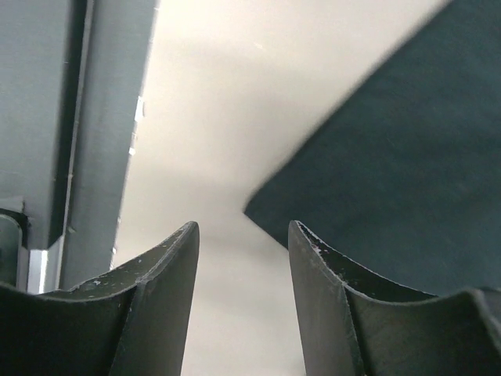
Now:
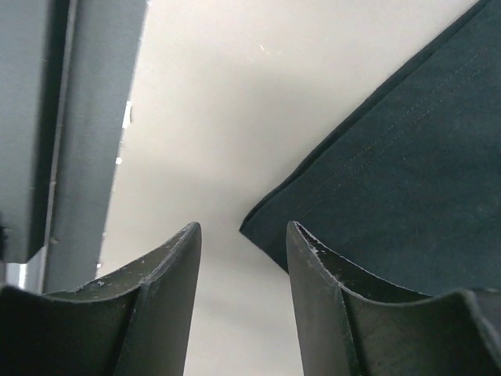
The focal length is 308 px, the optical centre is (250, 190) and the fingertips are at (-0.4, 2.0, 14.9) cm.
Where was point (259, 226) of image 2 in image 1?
[262, 208]
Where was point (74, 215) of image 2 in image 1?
[90, 204]
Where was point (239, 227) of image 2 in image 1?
[243, 209]
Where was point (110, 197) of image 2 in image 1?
[124, 185]
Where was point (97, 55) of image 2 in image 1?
[111, 57]
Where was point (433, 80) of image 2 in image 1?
[413, 69]
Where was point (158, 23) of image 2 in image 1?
[166, 26]
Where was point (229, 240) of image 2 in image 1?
[233, 223]
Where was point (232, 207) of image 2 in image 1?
[236, 191]
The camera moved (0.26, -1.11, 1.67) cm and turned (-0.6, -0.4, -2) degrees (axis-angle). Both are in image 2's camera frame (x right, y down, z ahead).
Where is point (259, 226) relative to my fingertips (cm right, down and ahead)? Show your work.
In image 1: (262, 208)
Lens distortion: small
With the camera's turn undone = (262, 208) rotated by (0.6, 0.4, 2) degrees = (264, 205)
Shift in y = 205 - 226 = -21 px
Pixels from centre = 205 - 190 = 15 px
Depth = (focal length * move down - pixels from centre * move ahead) / shift = (308 * (-1.11) - 15 * 1.67) / (-21) = (-341.88 - 25.05) / (-21) = -366.93 / (-21) = 17.5 cm
Right of the camera = (x - centre x) * depth / focal length = (259 - 250) * 17.5 / 308 = 0.5 cm
Down from the camera = (y - centre y) * depth / focal length = (226 - 190) * 17.5 / 308 = 2.0 cm
From the fingertips = (right, down, depth) - fingertips = (0.5, 2.0, 17.5) - (-0.4, 2.0, 14.9) = (0.9, 0.0, 2.6) cm
Would closing now pinch that exact spot? no
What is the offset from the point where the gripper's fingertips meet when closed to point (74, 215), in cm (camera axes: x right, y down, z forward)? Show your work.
In image 1: (90, 204)
Lens distortion: small
With the camera's turn undone = (90, 204) rotated by (0.6, 0.4, 2) degrees = (92, 195)
Shift in y = 195 - 215 = -20 px
Pixels from centre = 195 - 190 = 5 px
Depth = (focal length * move down - pixels from centre * move ahead) / shift = (308 * (-1.11) - 5 * 1.67) / (-20) = (-341.88 - 8.35) / (-20) = -350.23 / (-20) = 17.5 cm
Right of the camera = (x - centre x) * depth / focal length = (74 - 250) * 17.5 / 308 = -10.0 cm
Down from the camera = (y - centre y) * depth / focal length = (215 - 190) * 17.5 / 308 = 1.4 cm
From the fingertips = (right, down, depth) - fingertips = (-10.0, 1.4, 17.5) - (-0.4, 2.0, 14.9) = (-9.6, -0.6, 2.6) cm
Would closing now pinch that exact spot? no
